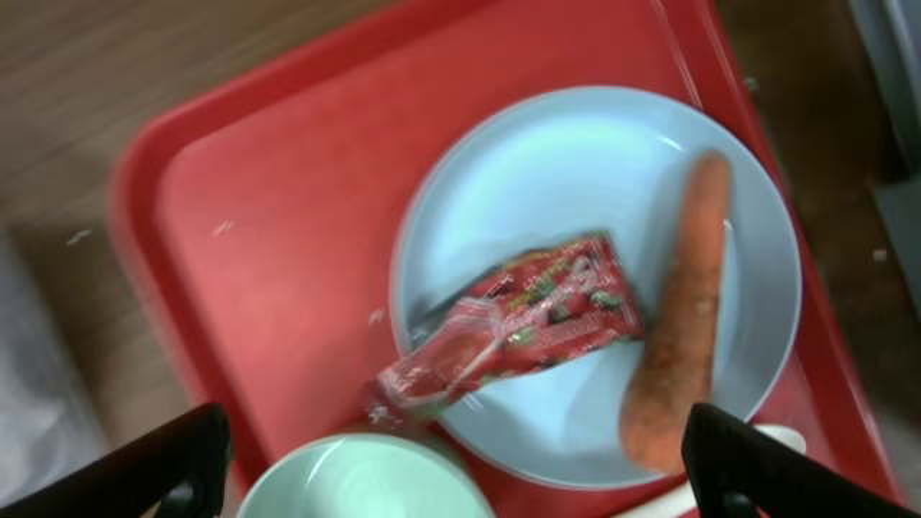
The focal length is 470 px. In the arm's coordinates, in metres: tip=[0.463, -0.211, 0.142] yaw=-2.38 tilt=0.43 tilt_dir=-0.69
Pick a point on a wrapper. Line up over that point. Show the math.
Wrapper: pixel (513, 330)
Spot straight below the gripper: (472, 327)
Gap right in the image ~ 0.018 m
Gap up in the image ~ -0.002 m
Image right, in the arm's axes = (cos(yaw), sin(yaw)) = (cos(-2.38), sin(-2.38)) = (-0.724, -0.690)
Image up, in the arm's axes = (-sin(yaw), cos(yaw)) = (0.690, -0.724)
Move = gap right * image right + gap up * image up = 0.018 * (-0.724, -0.690) + (-0.002) * (0.690, -0.724) = (-0.014, -0.011) m
Goal = tip + move = (0.463, -0.211) + (-0.014, -0.011) = (0.449, -0.222) m
Distance to move = sqrt((-0.014)**2 + (-0.011)**2) = 0.018 m
Already lined up (within 0.02 m)? 0.018 < 0.02, so yes
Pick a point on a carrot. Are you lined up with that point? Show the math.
Carrot: pixel (678, 338)
Spot straight below the gripper: (472, 327)
Gap right in the image ~ 0.090 m
Gap up in the image ~ -0.003 m
Image right, in the arm's axes = (cos(yaw), sin(yaw)) = (cos(-2.38), sin(-2.38)) = (-0.724, -0.690)
Image up, in the arm's axes = (-sin(yaw), cos(yaw)) = (0.690, -0.724)
Move = gap right * image right + gap up * image up = 0.090 * (-0.724, -0.690) + (-0.003) * (0.690, -0.724) = (-0.067, -0.060) m
Goal = tip + move = (0.463, -0.211) + (-0.067, -0.060) = (0.396, -0.271) m
Distance to move = sqrt((-0.067)**2 + (-0.060)**2) = 0.090 m
Lined up (within 0.02 m)? 0.090 >= 0.02, so no
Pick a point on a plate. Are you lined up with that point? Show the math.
Plate: pixel (577, 171)
Spot straight below the gripper: (472, 327)
Gap right in the image ~ 0.049 m
Gap up in the image ~ 0.073 m
Image right, in the arm's axes = (cos(yaw), sin(yaw)) = (cos(-2.38), sin(-2.38)) = (-0.724, -0.690)
Image up, in the arm's axes = (-sin(yaw), cos(yaw)) = (0.690, -0.724)
Move = gap right * image right + gap up * image up = 0.049 * (-0.724, -0.690) + 0.073 * (0.690, -0.724) = (0.015, -0.087) m
Goal = tip + move = (0.463, -0.211) + (0.015, -0.087) = (0.478, -0.298) m
Distance to move = sqrt(0.015**2 + (-0.087)**2) = 0.088 m
Lined up (within 0.02 m)? 0.088 >= 0.02, so no
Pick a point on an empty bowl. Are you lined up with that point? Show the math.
Empty bowl: pixel (377, 482)
Spot straight below the gripper: (472, 327)
Gap right in the image ~ -0.050 m
Gap up in the image ~ -0.088 m
Image right, in the arm's axes = (cos(yaw), sin(yaw)) = (cos(-2.38), sin(-2.38)) = (-0.724, -0.690)
Image up, in the arm's axes = (-sin(yaw), cos(yaw)) = (0.690, -0.724)
Move = gap right * image right + gap up * image up = -0.050 * (-0.724, -0.690) + (-0.088) * (0.690, -0.724) = (-0.025, 0.098) m
Goal = tip + move = (0.463, -0.211) + (-0.025, 0.098) = (0.438, -0.113) m
Distance to move = sqrt((-0.025)**2 + 0.098**2) = 0.101 m
Lined up (within 0.02 m)? 0.101 >= 0.02, so no
